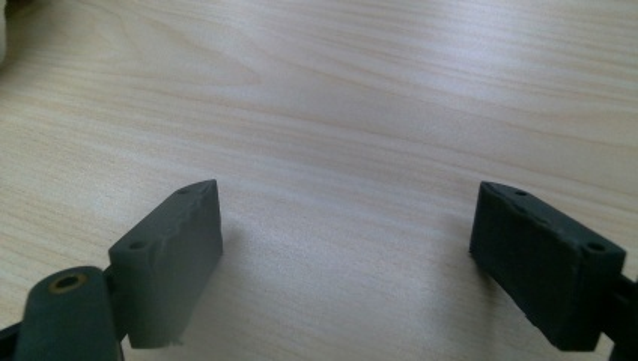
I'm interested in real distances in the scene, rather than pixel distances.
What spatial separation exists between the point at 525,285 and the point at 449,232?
3.6 cm

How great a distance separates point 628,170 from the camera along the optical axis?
0.399 ft

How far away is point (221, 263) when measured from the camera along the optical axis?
4.04 inches

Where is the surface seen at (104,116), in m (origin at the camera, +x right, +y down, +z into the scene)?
(-0.085, -0.025, 0.130)

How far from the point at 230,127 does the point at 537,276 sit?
108 millimetres

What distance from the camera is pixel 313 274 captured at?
0.10 meters

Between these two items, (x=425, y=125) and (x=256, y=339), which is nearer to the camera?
(x=256, y=339)

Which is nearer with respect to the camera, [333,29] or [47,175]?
[47,175]

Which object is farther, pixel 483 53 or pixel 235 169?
pixel 483 53

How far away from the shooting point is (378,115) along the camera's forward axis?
0.13 meters

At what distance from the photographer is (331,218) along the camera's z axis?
11.1 centimetres

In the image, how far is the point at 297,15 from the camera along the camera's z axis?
162mm

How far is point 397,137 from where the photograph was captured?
12.7cm

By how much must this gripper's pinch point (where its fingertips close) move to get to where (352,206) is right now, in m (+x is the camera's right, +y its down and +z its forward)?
(0.003, 0.003, 0.000)

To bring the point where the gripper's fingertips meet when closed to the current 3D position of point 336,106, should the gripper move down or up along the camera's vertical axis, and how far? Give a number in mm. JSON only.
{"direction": "up", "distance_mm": 37}

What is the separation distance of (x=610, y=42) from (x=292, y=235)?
177 millimetres

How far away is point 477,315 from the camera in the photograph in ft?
0.32

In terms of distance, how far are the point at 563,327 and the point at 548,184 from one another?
70 millimetres

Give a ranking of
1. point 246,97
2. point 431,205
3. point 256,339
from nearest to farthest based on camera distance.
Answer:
point 256,339
point 431,205
point 246,97

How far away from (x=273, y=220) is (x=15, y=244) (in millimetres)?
83

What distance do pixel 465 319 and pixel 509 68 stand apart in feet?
0.37

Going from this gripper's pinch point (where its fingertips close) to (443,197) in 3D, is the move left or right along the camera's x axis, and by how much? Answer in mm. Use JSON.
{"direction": "right", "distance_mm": 35}

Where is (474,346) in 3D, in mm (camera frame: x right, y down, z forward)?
(45, 48, 93)

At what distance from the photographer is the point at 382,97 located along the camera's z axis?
0.449 ft

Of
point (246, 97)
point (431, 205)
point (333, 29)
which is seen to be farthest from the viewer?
point (333, 29)

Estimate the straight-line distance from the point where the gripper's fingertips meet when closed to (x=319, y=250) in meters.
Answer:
0.02

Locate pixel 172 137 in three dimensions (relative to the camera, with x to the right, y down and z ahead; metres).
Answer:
(-0.056, -0.016, 0.125)
